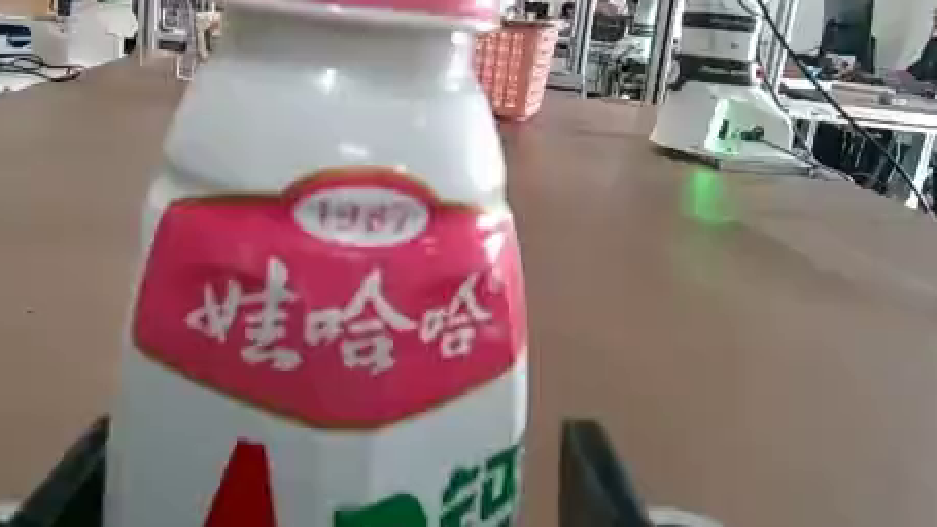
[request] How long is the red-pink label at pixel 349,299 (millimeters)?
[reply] 49 mm
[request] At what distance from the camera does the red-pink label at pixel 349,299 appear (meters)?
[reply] 0.092 m
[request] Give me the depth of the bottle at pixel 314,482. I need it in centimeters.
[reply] 9.5 cm
